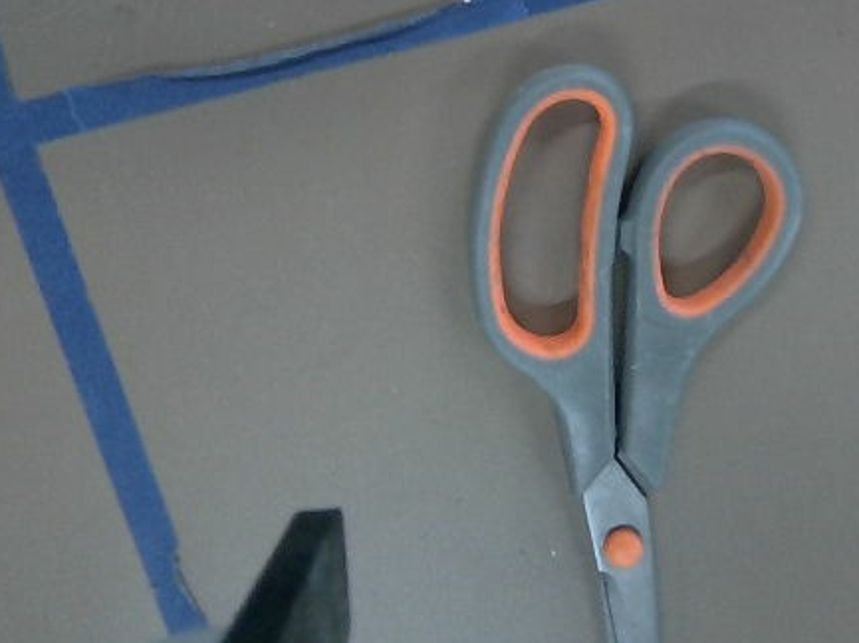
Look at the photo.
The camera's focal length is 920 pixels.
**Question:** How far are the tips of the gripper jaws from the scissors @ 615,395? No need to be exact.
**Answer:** The Euclidean distance from the gripper fingertips to the scissors @ 615,395 is 65 millimeters.

